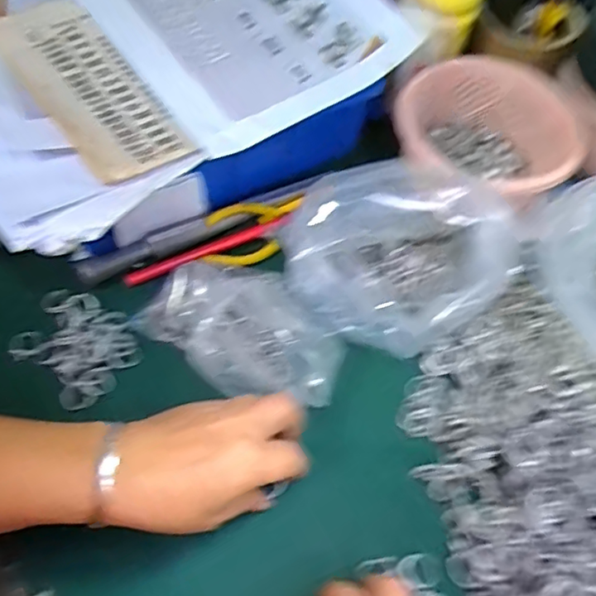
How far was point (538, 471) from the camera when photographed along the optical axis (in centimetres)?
37.1

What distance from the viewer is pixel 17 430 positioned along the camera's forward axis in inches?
12.75

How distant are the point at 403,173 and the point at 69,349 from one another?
0.275m

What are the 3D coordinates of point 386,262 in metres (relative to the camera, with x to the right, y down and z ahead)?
(0.072, -0.029, 0.470)

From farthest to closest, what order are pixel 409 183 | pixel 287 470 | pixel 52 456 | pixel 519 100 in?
pixel 519 100, pixel 409 183, pixel 287 470, pixel 52 456

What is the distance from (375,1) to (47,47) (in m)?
0.281

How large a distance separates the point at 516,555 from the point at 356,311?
0.192 meters

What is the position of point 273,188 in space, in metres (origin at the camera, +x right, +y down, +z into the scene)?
(-0.022, -0.099, 0.520)

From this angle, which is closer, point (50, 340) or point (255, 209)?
point (50, 340)

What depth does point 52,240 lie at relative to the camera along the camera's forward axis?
377 mm

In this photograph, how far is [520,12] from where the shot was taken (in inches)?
21.38

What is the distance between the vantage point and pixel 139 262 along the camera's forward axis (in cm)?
47.0

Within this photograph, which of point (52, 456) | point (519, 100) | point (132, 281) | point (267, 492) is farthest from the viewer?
point (519, 100)

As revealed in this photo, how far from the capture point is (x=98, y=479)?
304 millimetres

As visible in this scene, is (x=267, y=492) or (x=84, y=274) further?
(x=84, y=274)

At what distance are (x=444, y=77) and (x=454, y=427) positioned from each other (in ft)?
1.001

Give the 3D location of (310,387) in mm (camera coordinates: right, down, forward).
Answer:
(8, 63, 406)

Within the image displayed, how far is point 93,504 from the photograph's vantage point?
0.997ft

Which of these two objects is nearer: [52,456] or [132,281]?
[52,456]

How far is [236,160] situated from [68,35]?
0.195 metres

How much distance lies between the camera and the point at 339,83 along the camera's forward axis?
0.462 m

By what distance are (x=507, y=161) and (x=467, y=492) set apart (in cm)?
29.8

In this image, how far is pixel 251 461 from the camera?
32.9cm
